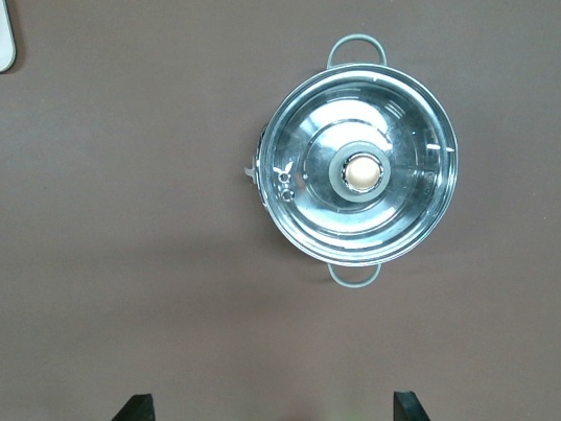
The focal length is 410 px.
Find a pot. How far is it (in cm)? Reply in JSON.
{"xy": [353, 171], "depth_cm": 43.8}
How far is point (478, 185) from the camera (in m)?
0.619
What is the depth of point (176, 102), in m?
0.597
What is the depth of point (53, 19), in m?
0.572
